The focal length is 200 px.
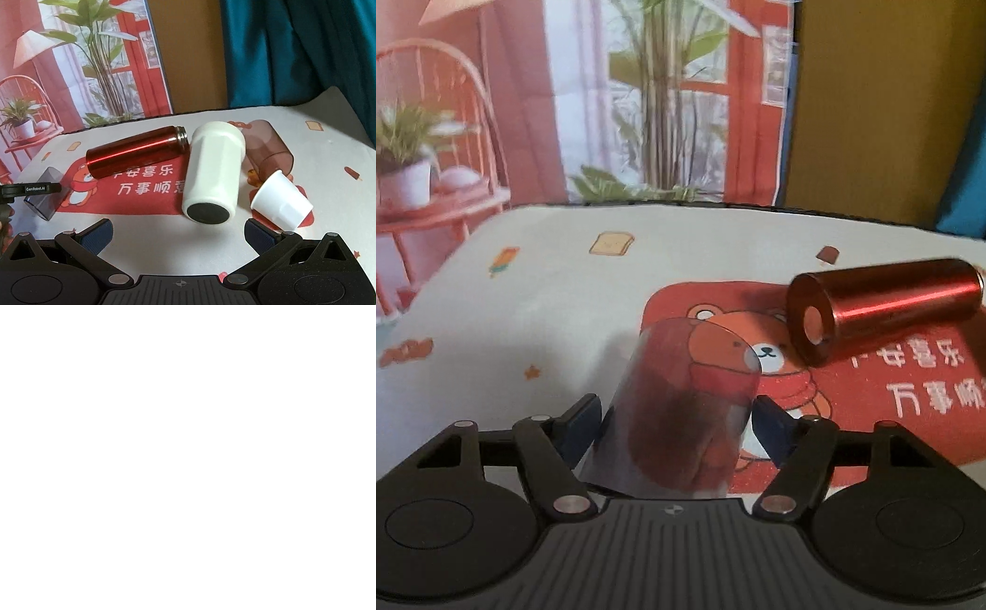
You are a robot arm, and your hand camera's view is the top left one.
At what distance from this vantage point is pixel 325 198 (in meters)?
0.258

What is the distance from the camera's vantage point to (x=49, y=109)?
0.725 metres

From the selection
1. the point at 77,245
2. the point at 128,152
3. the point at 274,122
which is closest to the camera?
the point at 77,245

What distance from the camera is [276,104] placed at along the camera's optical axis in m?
0.520

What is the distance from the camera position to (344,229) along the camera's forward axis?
8.21 inches

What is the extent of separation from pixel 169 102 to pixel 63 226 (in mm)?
604

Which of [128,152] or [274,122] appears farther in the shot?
[274,122]

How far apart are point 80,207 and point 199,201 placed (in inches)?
9.49

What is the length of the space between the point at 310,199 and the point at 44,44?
937 millimetres

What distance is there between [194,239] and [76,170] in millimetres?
336

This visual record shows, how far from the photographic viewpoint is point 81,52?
61.2 cm

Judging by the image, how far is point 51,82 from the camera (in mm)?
655

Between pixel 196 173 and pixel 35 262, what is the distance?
0.215 m

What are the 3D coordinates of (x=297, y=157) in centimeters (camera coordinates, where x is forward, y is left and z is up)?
(34.4, -20.9, -0.5)

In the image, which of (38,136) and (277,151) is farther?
(38,136)

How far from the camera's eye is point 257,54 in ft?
1.384

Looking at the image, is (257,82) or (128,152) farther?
(257,82)

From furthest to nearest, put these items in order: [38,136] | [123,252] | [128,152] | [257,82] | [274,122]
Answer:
[38,136], [257,82], [274,122], [128,152], [123,252]

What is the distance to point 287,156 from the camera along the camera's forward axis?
0.901 feet

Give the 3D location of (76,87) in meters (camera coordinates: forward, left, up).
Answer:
(0.692, 0.440, 0.272)

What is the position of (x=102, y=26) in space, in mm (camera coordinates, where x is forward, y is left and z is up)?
(568, 295, 458)

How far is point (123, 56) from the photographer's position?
25.70 inches

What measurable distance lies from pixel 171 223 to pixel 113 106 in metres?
0.629
